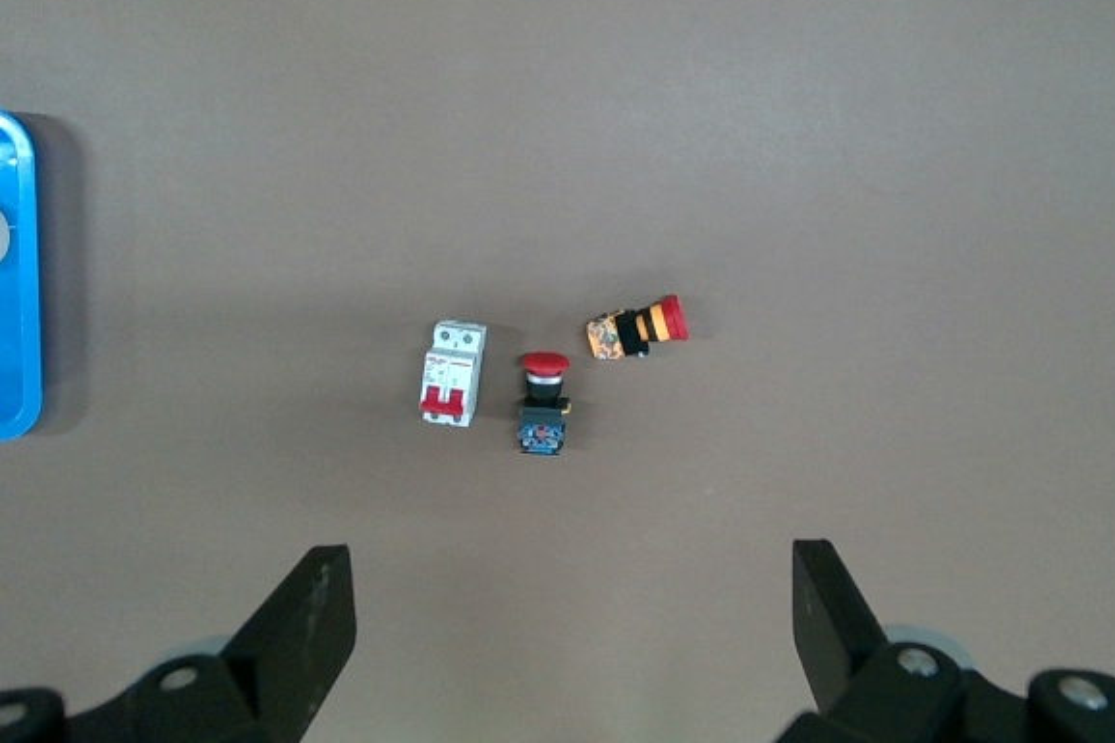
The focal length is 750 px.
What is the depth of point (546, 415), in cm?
59.4
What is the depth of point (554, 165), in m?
0.60
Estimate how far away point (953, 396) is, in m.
0.62
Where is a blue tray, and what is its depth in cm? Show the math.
Pixel: (20, 213)
Opposite edges: (21, 128), (21, 435)
Apparent size = 435 − 128 = 307 px
Actual size ≈ 24.1 cm
Depth = focal length × actual size / apparent size = 750 × 24.1 / 307 = 58.9 cm
